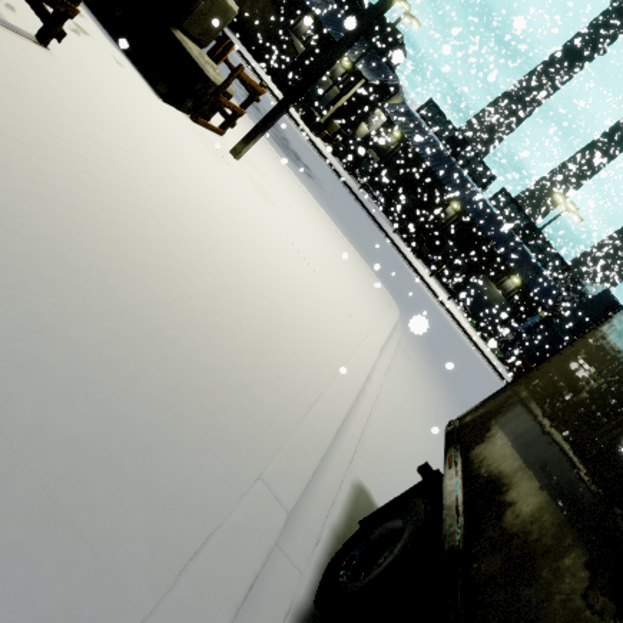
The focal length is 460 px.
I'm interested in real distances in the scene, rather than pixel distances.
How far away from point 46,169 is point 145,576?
303 cm

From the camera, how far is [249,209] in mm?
7337

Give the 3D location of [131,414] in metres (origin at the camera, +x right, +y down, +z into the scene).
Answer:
(-1.02, 0.59, 2.68)

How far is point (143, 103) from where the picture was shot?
261 inches

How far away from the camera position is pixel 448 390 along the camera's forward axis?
40.0ft

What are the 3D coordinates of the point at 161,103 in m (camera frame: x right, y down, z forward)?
(-2.34, -3.25, 7.31)

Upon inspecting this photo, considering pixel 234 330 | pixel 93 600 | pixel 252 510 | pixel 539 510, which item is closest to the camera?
pixel 93 600

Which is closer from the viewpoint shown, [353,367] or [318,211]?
[353,367]

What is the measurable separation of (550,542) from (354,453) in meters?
3.17

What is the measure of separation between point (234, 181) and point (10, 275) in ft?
18.0

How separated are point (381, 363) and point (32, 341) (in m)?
6.52

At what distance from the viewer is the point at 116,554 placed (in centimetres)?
209

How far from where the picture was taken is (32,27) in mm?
5679

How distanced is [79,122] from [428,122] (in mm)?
44353

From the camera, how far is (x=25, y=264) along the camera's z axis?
9.24 ft

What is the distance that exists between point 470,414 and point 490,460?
1176mm

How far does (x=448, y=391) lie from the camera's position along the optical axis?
12.0m

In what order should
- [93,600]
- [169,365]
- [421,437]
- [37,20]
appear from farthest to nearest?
[421,437] > [37,20] > [169,365] > [93,600]

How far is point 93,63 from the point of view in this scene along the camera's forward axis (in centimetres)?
655

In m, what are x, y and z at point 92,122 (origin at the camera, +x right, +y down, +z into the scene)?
(-2.25, -1.95, 4.87)

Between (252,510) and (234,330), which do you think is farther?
(234,330)

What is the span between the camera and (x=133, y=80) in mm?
7521

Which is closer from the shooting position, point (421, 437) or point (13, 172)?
point (13, 172)
